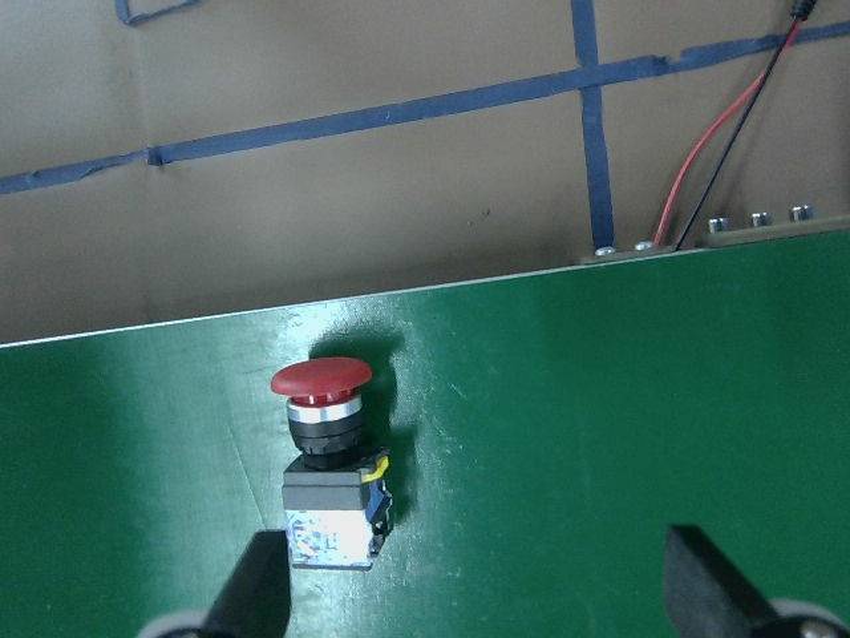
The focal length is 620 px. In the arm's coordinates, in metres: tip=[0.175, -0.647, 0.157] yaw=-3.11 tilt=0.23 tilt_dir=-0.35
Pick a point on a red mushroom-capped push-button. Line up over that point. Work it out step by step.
Red mushroom-capped push-button: pixel (323, 382)
Going straight down, the gripper lands at: (505, 455)
Error right in the image ≈ -0.069 m
Error up in the image ≈ 0.032 m
Image right, in the arm's axes = (cos(yaw), sin(yaw)) = (cos(-3.11), sin(-3.11)) = (-1.000, -0.032)
Image up, in the arm's axes = (-sin(yaw), cos(yaw)) = (0.032, -1.000)
Move = error right × image right + error up × image up = -0.069 × (-1.000, -0.032) + 0.032 × (0.032, -1.000) = (0.070, -0.030) m
Goal = tip + move = (0.175, -0.647) + (0.070, -0.030) = (0.245, -0.677) m
Distance to move = √(0.070² + (-0.030)²) = 0.076 m
Lined up before moving (within 0.02 m)? 0.076 ≥ 0.02, so no
